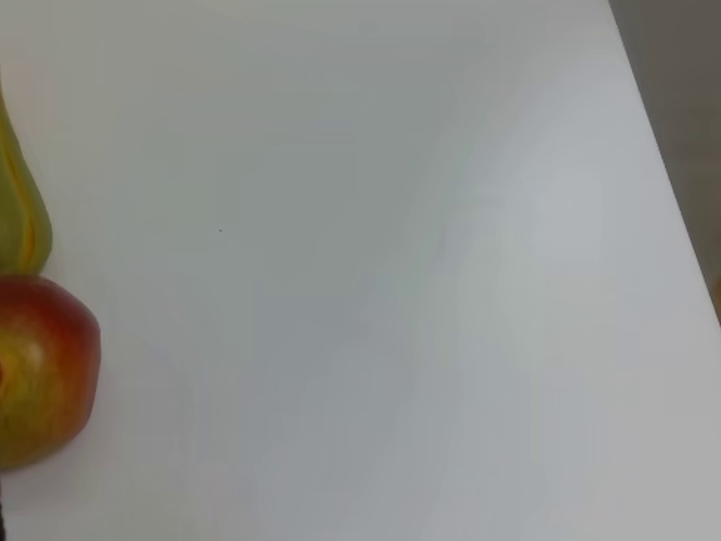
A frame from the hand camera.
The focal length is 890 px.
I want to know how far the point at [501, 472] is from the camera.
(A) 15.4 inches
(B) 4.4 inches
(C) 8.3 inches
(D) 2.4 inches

A

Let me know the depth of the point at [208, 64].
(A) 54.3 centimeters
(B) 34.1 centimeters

A

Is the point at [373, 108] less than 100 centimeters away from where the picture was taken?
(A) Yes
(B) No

A

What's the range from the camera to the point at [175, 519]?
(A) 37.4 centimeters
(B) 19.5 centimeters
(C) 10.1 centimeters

A

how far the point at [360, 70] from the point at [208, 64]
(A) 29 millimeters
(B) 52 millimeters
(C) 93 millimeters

C

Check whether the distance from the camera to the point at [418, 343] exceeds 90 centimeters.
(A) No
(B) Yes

A

